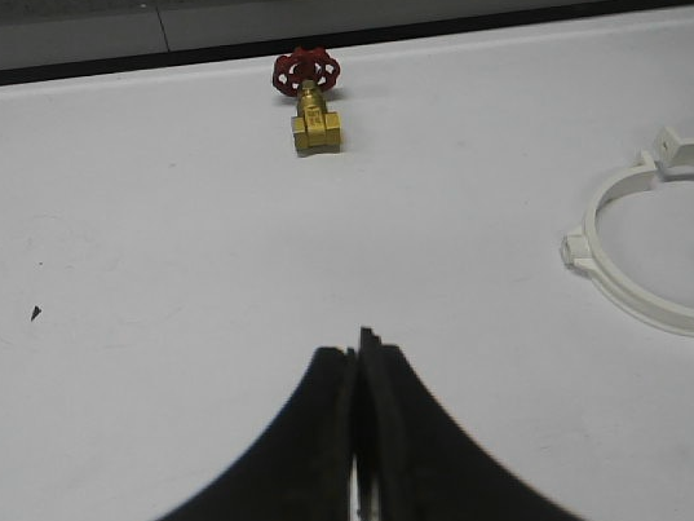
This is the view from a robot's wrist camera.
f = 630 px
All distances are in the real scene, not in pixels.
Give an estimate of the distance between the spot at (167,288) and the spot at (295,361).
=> ~9.6cm
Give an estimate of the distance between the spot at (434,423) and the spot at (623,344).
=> ~31.1cm
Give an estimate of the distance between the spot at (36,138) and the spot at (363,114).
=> ~24.7cm
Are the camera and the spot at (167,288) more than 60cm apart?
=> No
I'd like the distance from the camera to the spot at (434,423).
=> ~9.2cm
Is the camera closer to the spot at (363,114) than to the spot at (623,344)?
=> No
